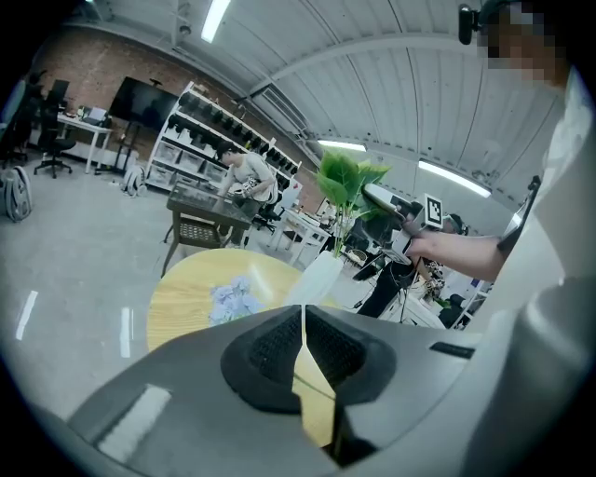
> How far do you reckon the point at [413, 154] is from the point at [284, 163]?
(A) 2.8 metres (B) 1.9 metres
A
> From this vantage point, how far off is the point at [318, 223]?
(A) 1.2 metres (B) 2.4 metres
B
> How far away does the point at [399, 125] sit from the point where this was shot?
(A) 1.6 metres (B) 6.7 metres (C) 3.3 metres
A
